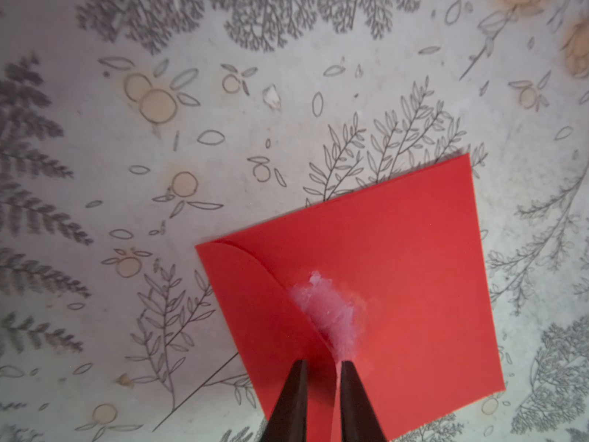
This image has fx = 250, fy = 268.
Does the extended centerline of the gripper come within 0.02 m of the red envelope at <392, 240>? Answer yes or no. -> no
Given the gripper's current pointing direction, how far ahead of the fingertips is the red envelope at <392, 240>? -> around 0.022 m
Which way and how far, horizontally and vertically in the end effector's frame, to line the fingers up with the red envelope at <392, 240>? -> right by 0.024 m, then up by 0.041 m
